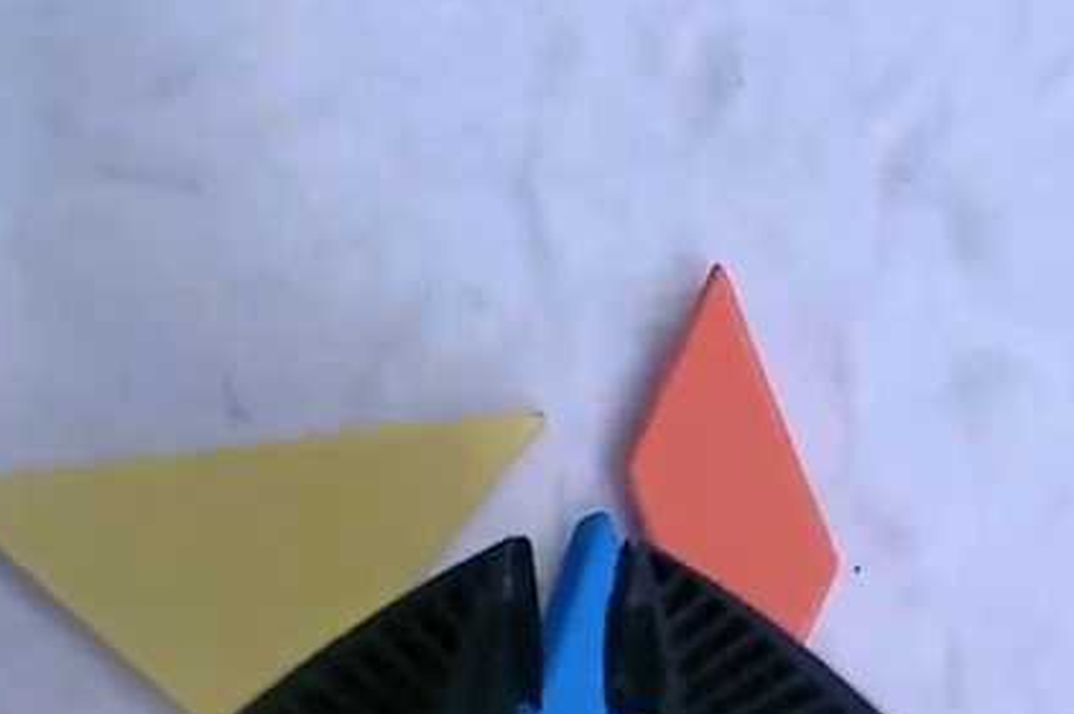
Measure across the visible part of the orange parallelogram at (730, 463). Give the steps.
Actual size: about 2.7 cm
Opposite edges: (632, 503), (793, 439)
Size in pixels = sqrt((793 - 632)^2 + (503 - 439)^2) = 173 px
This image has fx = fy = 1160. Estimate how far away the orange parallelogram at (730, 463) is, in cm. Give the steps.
Distance = focal length * actual size / size in pixels = 1160 * 2.7 / 173 = 18.1 cm
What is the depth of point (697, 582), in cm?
12.2
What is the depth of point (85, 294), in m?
0.193
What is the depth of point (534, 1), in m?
0.191
